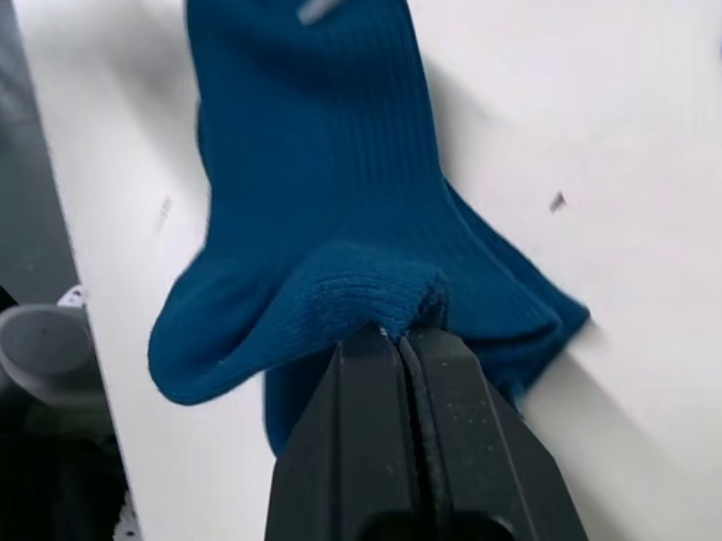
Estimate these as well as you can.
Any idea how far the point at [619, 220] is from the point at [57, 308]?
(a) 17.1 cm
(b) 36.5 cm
(b) 36.5 cm
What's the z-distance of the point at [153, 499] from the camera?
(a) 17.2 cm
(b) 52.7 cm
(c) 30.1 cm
(a) 17.2 cm
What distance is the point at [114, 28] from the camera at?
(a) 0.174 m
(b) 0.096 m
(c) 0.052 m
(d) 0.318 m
(d) 0.318 m
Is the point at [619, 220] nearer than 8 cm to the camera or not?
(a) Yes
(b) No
(b) No
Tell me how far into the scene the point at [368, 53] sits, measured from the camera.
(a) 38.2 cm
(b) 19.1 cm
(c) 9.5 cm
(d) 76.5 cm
(b) 19.1 cm
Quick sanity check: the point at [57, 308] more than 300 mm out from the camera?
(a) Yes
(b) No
(a) Yes
